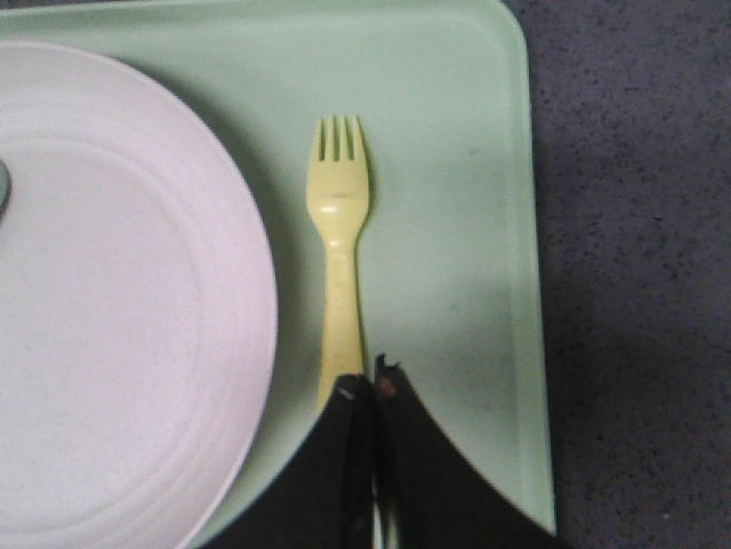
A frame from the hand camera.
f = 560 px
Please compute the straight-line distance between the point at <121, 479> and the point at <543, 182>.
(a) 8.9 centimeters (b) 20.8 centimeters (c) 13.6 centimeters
b

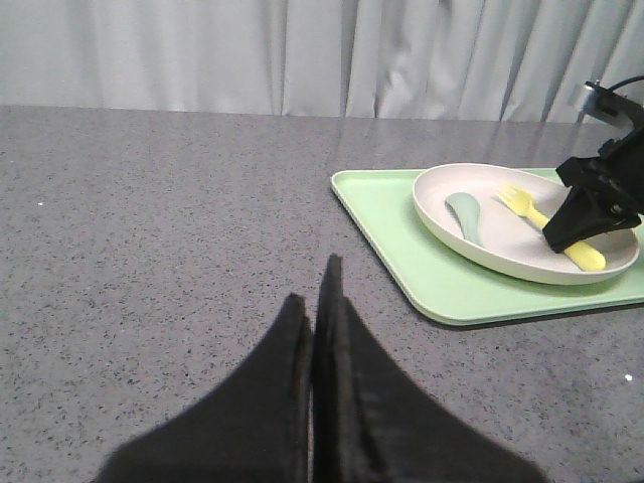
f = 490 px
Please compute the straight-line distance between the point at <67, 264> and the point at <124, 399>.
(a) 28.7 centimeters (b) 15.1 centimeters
b

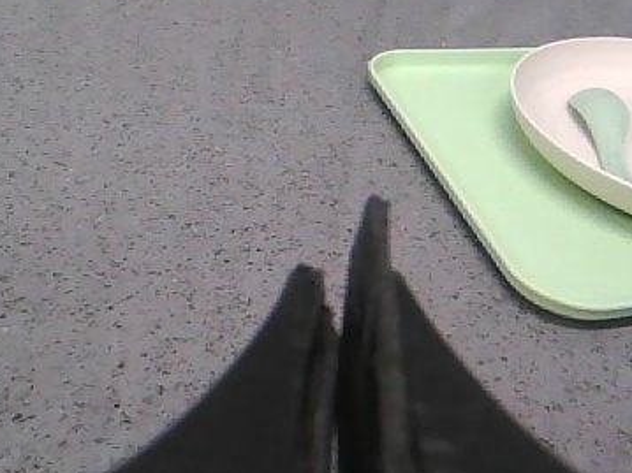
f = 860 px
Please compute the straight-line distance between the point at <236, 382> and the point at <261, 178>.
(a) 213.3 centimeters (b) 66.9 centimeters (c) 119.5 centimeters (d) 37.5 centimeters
d

